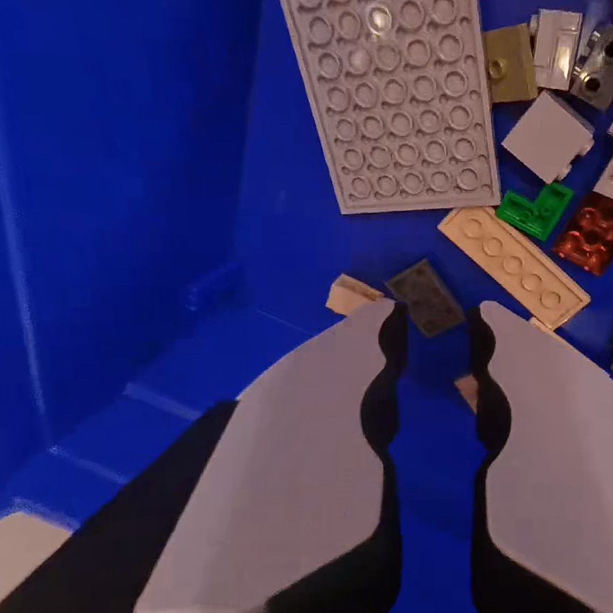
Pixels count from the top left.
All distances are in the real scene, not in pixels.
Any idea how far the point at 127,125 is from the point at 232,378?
8.3 cm.
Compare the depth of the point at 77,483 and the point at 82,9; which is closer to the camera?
The point at 82,9.
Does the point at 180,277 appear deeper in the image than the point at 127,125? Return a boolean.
True
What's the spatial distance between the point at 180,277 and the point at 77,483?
6.4 cm.
